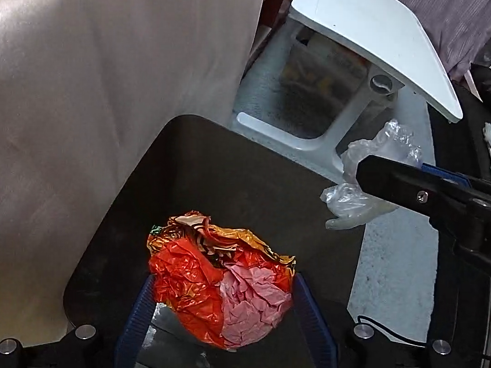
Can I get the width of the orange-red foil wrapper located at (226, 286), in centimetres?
I'd estimate 6.1 cm.
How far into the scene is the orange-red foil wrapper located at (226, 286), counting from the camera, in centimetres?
It's 9.8 cm away.
